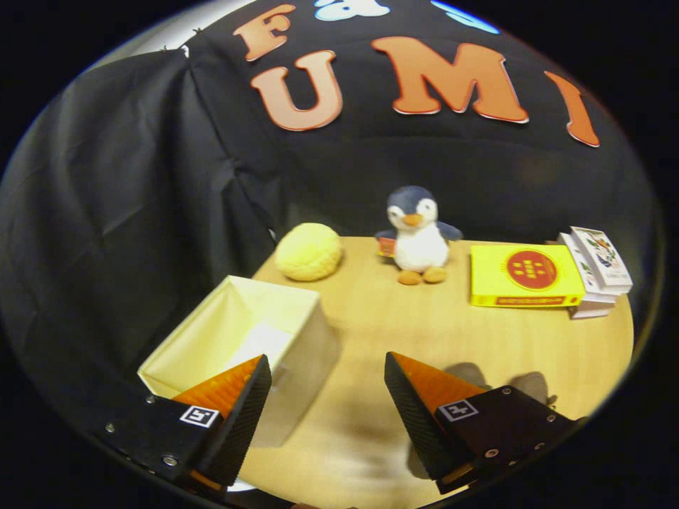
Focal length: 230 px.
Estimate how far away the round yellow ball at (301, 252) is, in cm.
53.3
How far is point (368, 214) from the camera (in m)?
0.75
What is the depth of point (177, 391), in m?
0.28
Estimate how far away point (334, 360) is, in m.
0.36
